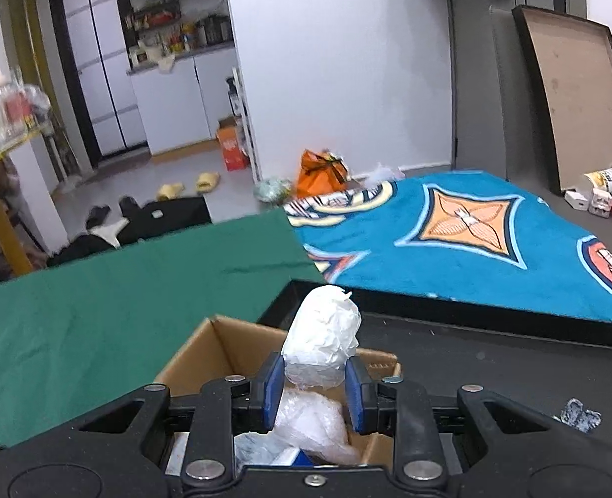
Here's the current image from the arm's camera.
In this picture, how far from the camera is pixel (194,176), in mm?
2248

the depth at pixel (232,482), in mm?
52

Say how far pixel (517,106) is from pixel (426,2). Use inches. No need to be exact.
40

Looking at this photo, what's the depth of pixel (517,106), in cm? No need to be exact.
64

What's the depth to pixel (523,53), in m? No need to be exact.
0.61

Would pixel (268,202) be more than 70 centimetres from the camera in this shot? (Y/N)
Y.

